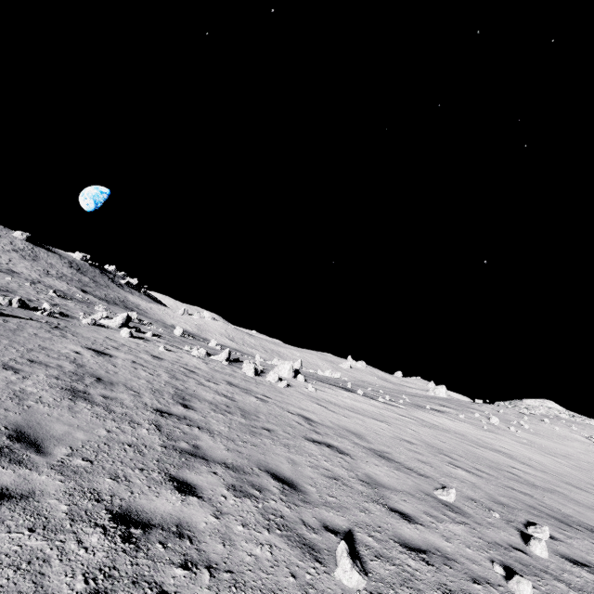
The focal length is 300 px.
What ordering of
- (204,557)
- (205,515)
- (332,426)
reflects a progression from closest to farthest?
(204,557) < (205,515) < (332,426)

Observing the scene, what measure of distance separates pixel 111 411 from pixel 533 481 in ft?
49.8

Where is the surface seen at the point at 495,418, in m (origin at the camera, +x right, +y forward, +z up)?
(15.53, 23.28, -9.49)

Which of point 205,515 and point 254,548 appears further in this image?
point 205,515

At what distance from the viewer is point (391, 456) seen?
368 inches

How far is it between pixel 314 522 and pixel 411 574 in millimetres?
1411

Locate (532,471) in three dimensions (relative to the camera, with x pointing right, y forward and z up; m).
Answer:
(10.68, 13.48, -7.90)

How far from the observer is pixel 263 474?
18.3ft

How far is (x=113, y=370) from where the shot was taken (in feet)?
31.8

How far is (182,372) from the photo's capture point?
1270 centimetres

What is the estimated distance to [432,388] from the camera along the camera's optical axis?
161ft

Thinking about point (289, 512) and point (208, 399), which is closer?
point (289, 512)

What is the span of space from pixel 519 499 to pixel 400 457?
11.5 ft

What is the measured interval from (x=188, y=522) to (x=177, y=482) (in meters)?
0.91

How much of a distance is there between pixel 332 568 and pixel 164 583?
2001mm

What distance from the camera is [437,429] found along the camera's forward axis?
54.1 ft

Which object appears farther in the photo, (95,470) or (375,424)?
(375,424)

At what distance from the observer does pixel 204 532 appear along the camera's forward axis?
3580 millimetres

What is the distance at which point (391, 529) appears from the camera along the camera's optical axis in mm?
5012

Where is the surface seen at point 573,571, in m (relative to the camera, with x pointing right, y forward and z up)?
(5.11, 5.50, -5.08)

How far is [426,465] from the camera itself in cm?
950

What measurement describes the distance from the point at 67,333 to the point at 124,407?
9.79m

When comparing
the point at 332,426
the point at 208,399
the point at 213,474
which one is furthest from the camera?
the point at 332,426
